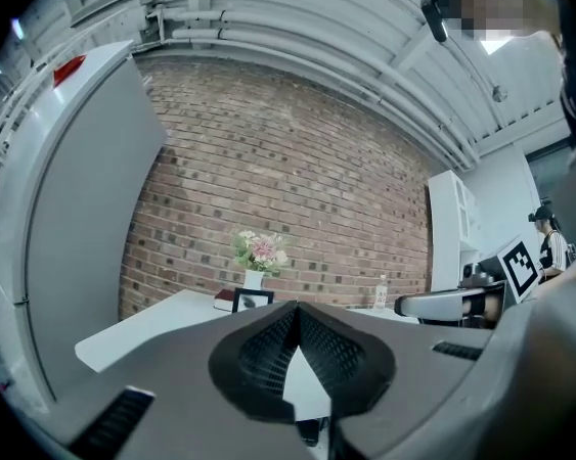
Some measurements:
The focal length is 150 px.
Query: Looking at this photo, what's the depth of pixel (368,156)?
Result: 1055 mm.
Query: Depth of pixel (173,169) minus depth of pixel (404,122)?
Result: -496 mm.
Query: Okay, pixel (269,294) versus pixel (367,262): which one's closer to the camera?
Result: Pixel (269,294).
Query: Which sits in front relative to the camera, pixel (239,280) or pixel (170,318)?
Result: Pixel (170,318).
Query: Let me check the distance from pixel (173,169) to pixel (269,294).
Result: 842 mm.
